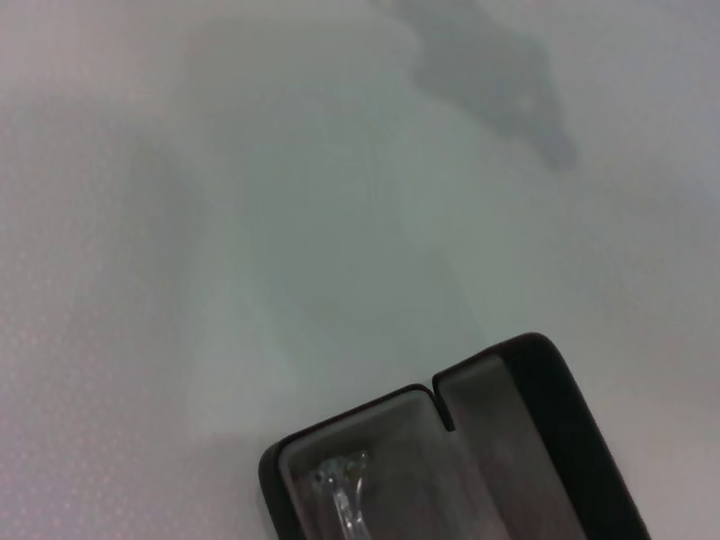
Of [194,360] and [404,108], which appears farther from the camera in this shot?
[404,108]

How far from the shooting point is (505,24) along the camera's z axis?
1.220 ft

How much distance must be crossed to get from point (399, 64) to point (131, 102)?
0.420 feet

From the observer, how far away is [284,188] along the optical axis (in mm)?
263

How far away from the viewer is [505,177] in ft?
1.040

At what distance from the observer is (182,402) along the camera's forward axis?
0.694 feet

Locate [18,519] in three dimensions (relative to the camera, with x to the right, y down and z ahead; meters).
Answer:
(-0.091, 0.065, 0.179)

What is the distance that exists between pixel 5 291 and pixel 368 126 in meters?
0.157

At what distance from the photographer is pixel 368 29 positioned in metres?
0.323

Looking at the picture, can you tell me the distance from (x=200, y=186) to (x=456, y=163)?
0.385ft

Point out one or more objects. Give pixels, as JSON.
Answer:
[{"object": "clear glasses", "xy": [343, 495]}]

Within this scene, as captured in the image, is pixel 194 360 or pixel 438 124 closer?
pixel 194 360

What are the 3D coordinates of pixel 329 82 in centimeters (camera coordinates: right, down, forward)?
(-1.7, -8.2, 29.8)

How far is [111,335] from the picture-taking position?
0.209 m

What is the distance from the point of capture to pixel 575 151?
35.3 cm

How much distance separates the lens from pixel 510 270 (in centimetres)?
29.4

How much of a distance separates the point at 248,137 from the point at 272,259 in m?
0.052
